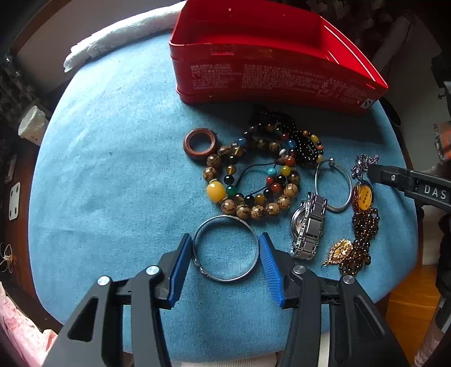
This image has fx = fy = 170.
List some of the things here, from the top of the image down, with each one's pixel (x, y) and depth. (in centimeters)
multicolored bead bracelet: [276, 133], 14.0 cm
dark bead bracelet: [308, 149], 13.4 cm
brown ring: [194, 155], 13.9 cm
gold pendant: [362, 196], 13.5 cm
silver wristwatch: [307, 221], 11.9 cm
gold pendant: [342, 249], 12.2 cm

